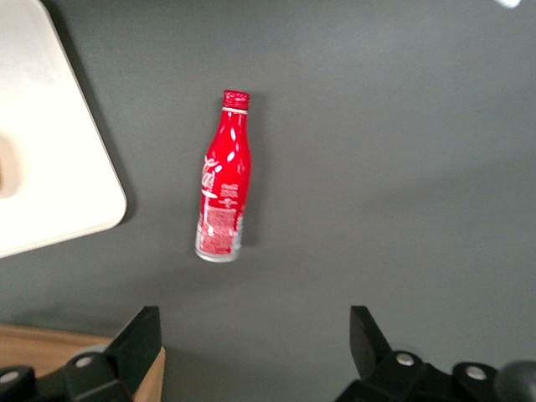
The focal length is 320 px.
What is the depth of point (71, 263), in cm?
40.6
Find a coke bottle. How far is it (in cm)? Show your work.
Pixel: (224, 189)
Edges: (217, 262), (234, 91)
Span in the image = sqrt((234 - 217)^2 + (262 - 91)^2) = 172 px
Real span: about 18.4 cm
Distance = focal length * real span / span in the image = 320 * 18.4 / 172 = 34.2 cm
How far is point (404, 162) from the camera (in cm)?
38.4
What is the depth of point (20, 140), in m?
0.362
